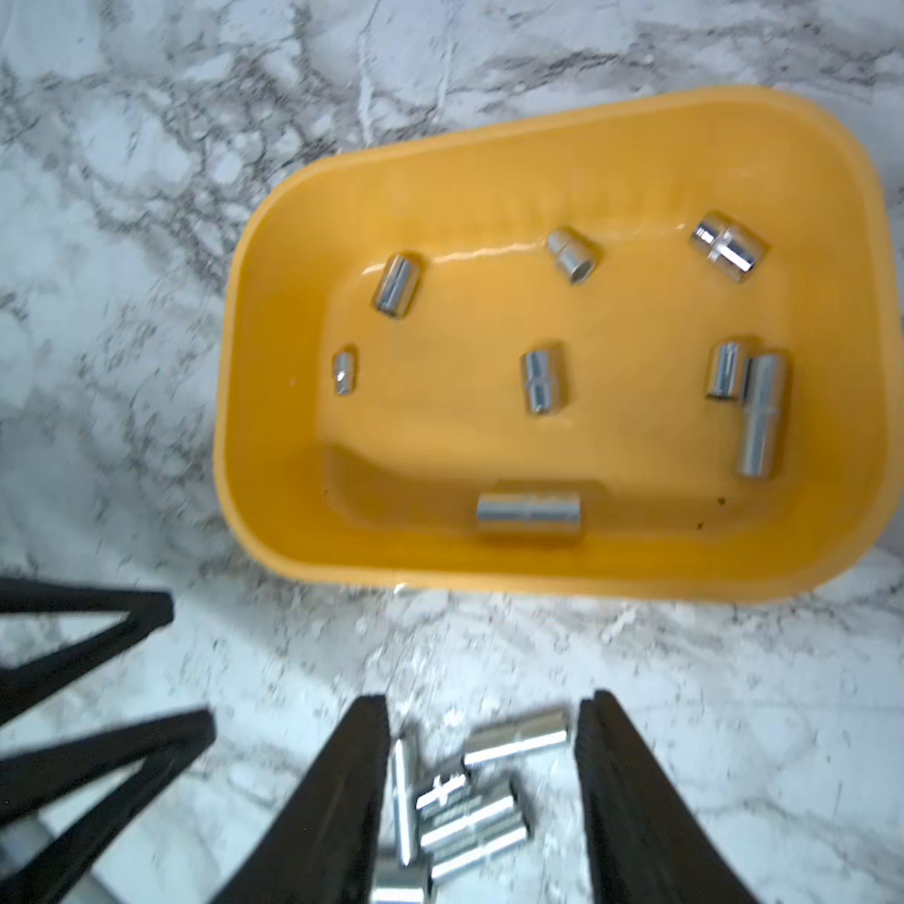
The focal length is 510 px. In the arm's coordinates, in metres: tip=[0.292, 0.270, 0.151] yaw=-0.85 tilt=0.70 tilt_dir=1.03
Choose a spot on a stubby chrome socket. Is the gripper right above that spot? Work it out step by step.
Stubby chrome socket: at (734, 249)
Where the gripper would land: (563, 626)
Offset right in the picture ~ 0.077 m
Offset up in the picture ~ 0.148 m
Picture right, in the arm's axes = (cos(yaw), sin(yaw)) = (cos(-0.85), sin(-0.85)) = (0.660, -0.751)
Picture up, in the arm's axes = (-sin(yaw), cos(yaw)) = (0.751, 0.660)
Move = offset right * picture right + offset up * picture up = 0.077 * (0.660, -0.751) + 0.148 * (0.751, 0.660) = (0.162, 0.040) m
New position = tip + move = (0.292, 0.270) + (0.162, 0.040) = (0.454, 0.310) m
Length of the move = sqrt(0.162**2 + 0.040**2) = 0.167 m
Lined up (within 0.02 m)? 0.167 >= 0.02, so no
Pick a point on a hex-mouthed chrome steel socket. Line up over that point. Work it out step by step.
Hex-mouthed chrome steel socket: at (572, 255)
Where the gripper would land: (563, 626)
Offset right in the picture ~ 0.010 m
Offset up in the picture ~ 0.157 m
Picture right, in the arm's axes = (cos(yaw), sin(yaw)) = (cos(-0.85), sin(-0.85)) = (0.660, -0.751)
Picture up, in the arm's axes = (-sin(yaw), cos(yaw)) = (0.751, 0.660)
Move = offset right * picture right + offset up * picture up = 0.010 * (0.660, -0.751) + 0.157 * (0.751, 0.660) = (0.125, 0.096) m
New position = tip + move = (0.292, 0.270) + (0.125, 0.096) = (0.417, 0.366) m
Length of the move = sqrt(0.125**2 + 0.096**2) = 0.158 m
Lined up already (within 0.02 m)? 0.158 >= 0.02, so no
